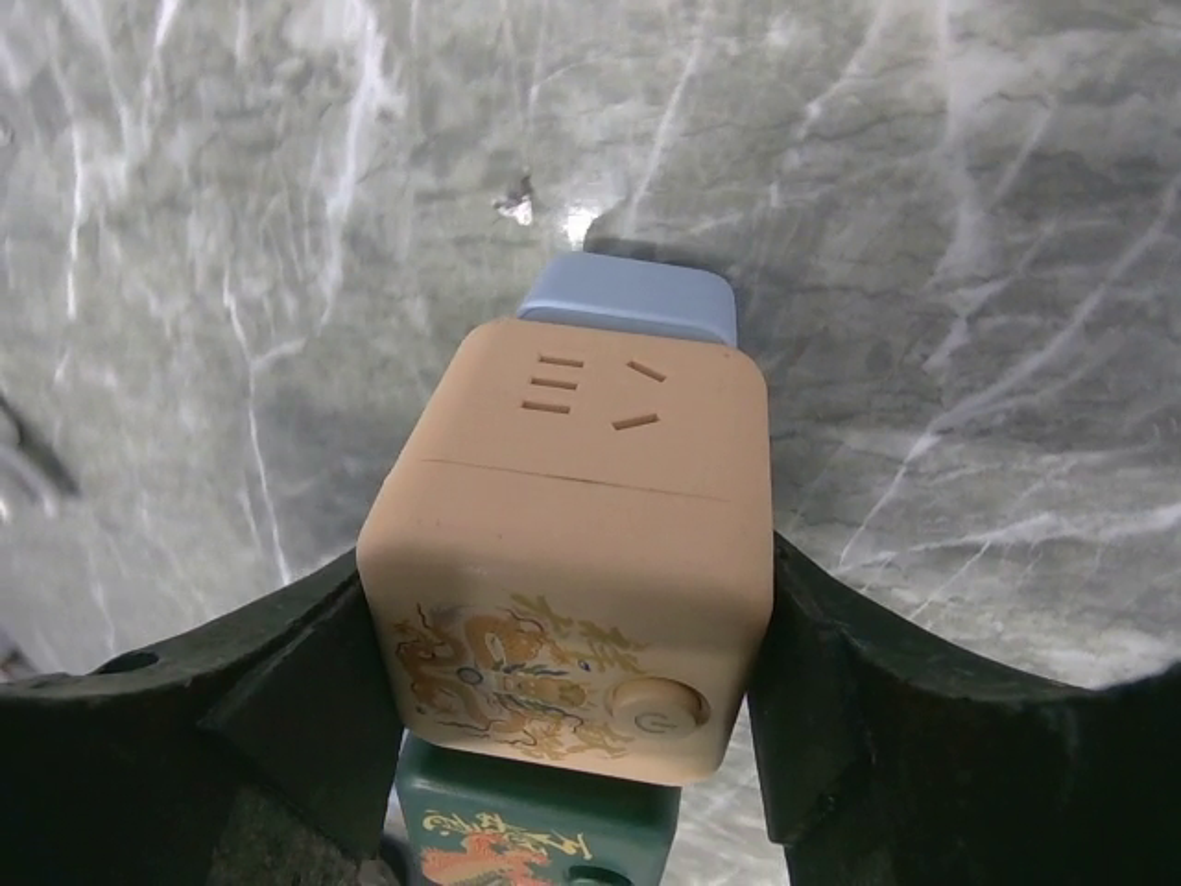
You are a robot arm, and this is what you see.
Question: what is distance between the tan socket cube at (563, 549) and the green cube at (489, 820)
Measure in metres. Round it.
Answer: Somewhere around 0.08 m.

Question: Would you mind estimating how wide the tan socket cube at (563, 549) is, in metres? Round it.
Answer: 0.06 m or so.

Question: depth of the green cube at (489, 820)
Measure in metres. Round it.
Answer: 0.14 m or so.

